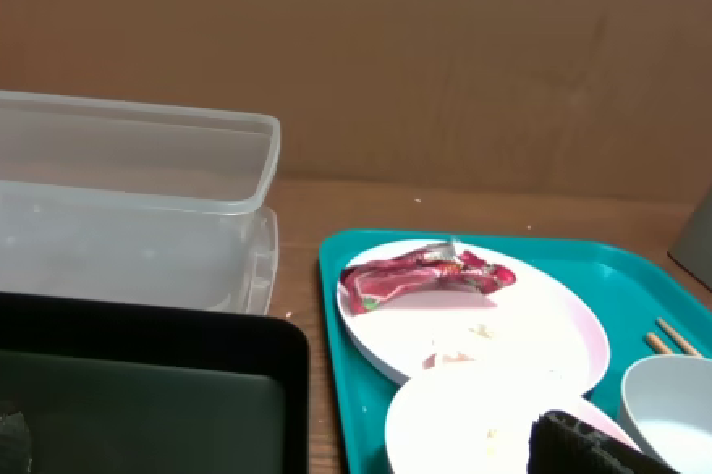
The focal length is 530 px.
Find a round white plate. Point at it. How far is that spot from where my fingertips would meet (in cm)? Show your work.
Where the fingertips would meet: pixel (276, 432), depth ≈ 9.5 cm
Round white plate: pixel (529, 325), depth ≈ 38.8 cm
Ahead = object depth - fingertip depth = 38.8 - 9.5 = 29.3 cm
Right of the fingertips ≈ 18.5 cm
Down from the fingertips ≈ 2.5 cm
Total distance = √(ahead² + right² + down²) = √(29.3² + 18.5² + 2.5²) = 34.7 cm
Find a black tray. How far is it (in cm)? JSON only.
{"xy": [159, 392], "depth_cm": 31.5}
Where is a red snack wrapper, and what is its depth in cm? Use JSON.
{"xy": [432, 267], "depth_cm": 39.1}
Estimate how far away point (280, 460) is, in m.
0.280
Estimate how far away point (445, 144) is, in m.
0.593
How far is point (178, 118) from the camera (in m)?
0.461
